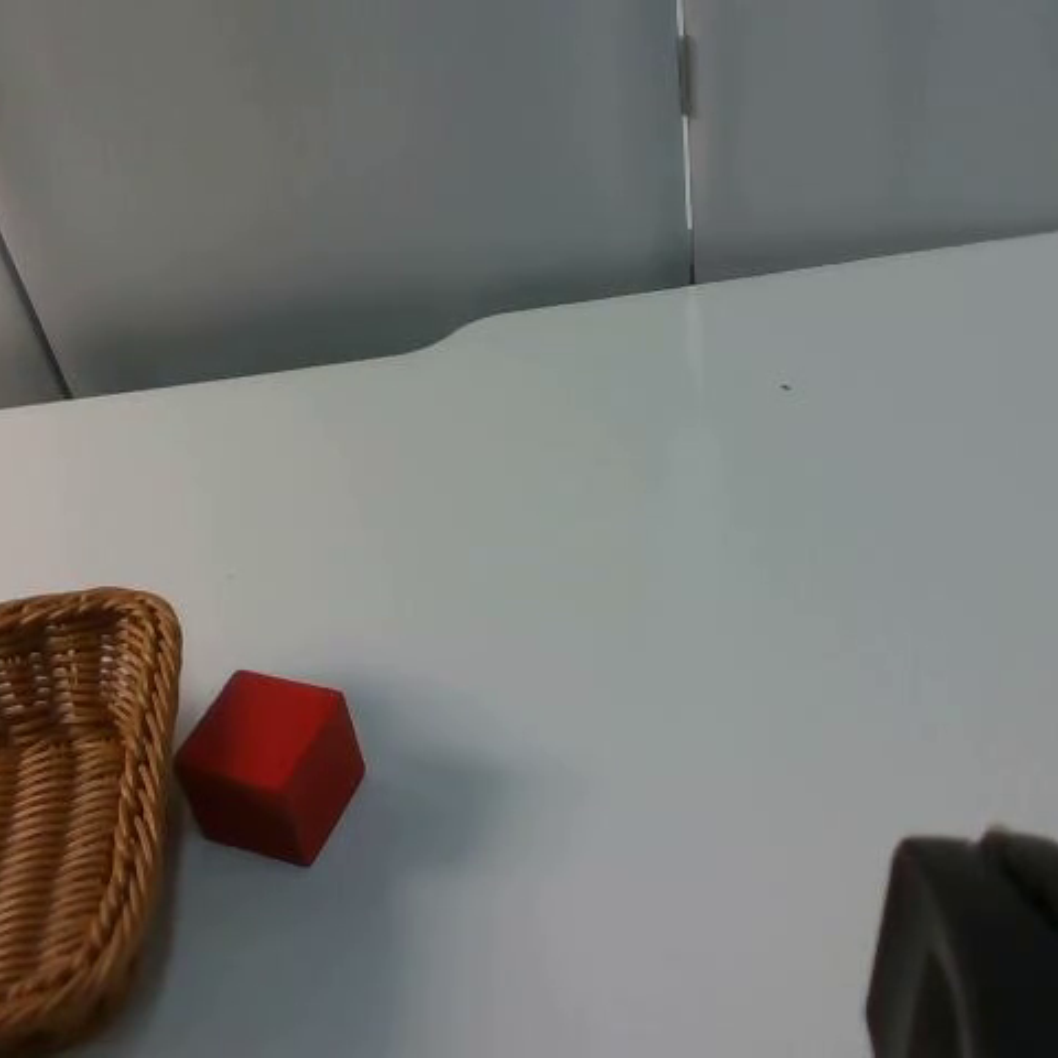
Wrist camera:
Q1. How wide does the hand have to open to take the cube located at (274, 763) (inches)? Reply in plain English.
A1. My estimate is 3 inches.

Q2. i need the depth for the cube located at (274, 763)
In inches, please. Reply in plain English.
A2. It's roughly 19 inches from the lens.

